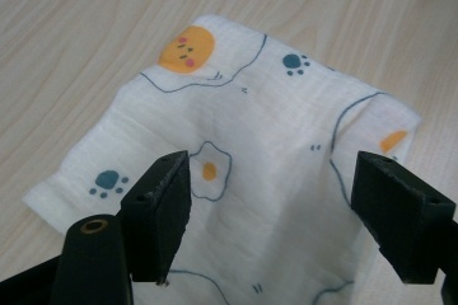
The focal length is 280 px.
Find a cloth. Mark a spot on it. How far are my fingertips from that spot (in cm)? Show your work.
Where the fingertips would meet: pixel (271, 170), depth ≈ 11.4 cm
Cloth: pixel (246, 165), depth ≈ 14.2 cm
Ahead = object depth − fingertip depth = 14.2 − 11.4 = 2.8 cm
Right of the fingertips ≈ -1.1 cm
Down from the fingertips ≈ -0.1 cm
Total distance = √(ahead² + right² + down²) = √(2.8² + (-1.1)² + (-0.1)²) = 3.0 cm
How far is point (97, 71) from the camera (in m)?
0.173
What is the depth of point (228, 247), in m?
0.135
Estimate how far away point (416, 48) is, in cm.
16.8
